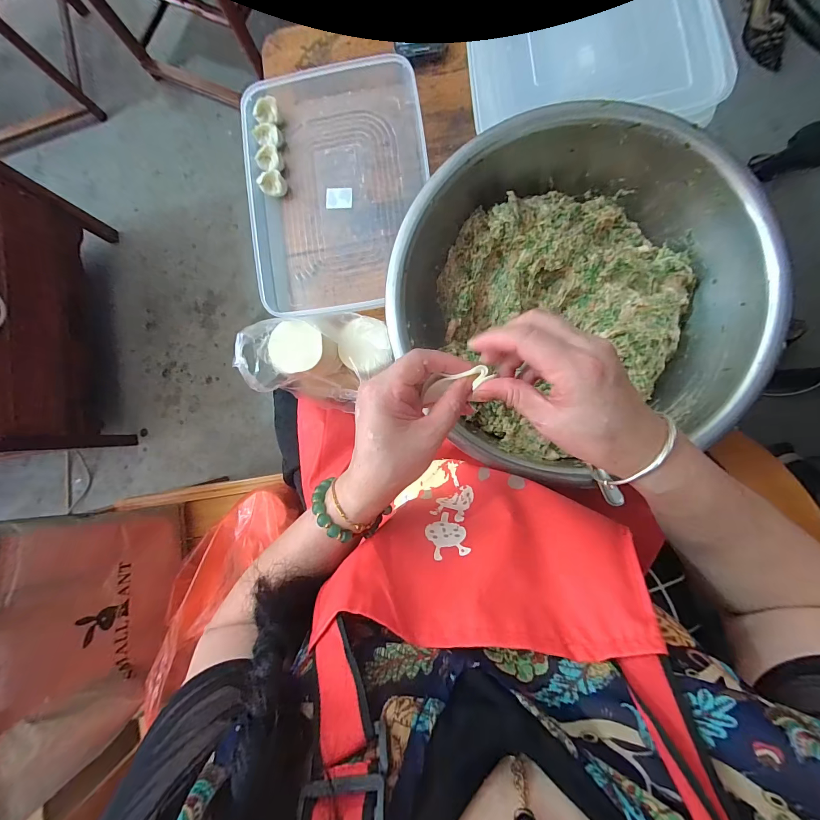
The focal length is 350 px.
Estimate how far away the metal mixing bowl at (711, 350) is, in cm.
40.8
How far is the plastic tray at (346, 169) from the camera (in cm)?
51.5
